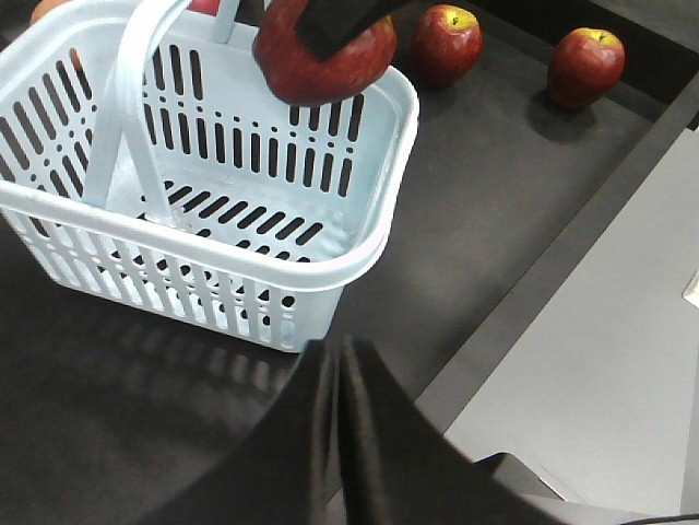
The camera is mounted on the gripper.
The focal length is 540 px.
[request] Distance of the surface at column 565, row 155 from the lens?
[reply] 58.0 cm
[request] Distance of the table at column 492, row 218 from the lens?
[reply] 51.6 cm
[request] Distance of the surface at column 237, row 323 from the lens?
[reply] 37.8 cm
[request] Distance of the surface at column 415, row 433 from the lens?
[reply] 7.9 cm
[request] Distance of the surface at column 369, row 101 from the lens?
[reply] 39.2 cm
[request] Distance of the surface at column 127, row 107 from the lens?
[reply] 23.4 cm
